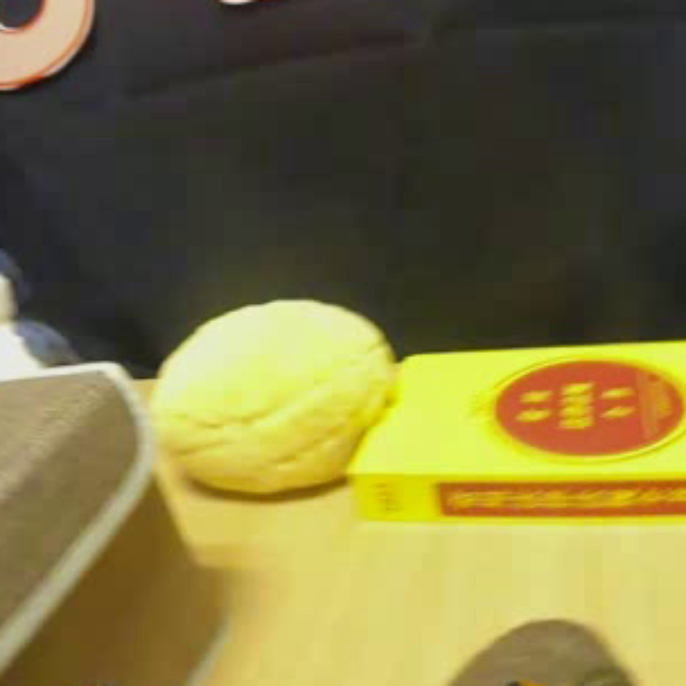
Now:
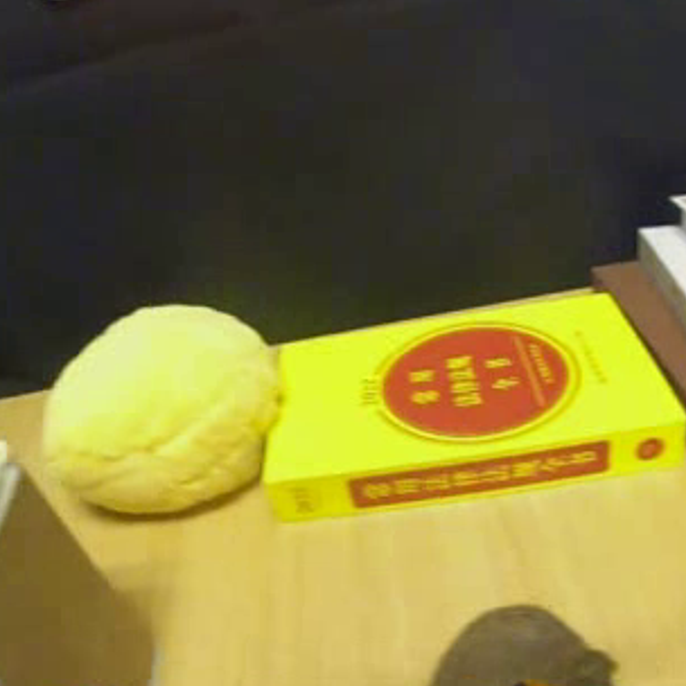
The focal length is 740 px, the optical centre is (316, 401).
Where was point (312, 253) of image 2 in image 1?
[456, 270]
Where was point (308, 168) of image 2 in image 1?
[464, 187]
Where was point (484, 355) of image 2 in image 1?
[604, 385]
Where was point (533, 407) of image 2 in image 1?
[641, 437]
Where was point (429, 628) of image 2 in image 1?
[478, 637]
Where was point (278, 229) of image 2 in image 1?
[430, 245]
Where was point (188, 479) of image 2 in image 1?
[279, 459]
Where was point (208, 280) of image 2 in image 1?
[352, 286]
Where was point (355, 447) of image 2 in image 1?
[452, 453]
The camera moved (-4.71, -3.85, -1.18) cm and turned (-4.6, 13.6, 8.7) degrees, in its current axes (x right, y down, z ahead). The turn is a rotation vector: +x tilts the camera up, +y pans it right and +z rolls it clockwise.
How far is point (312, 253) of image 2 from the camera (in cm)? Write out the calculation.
In image 1: (456, 270)
Lens distortion: too large to triangulate
Depth by eye: about 68.1 cm
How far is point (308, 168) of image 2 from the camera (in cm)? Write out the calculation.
In image 1: (464, 187)
Lens distortion: too large to triangulate
Depth by eye: about 63.0 cm
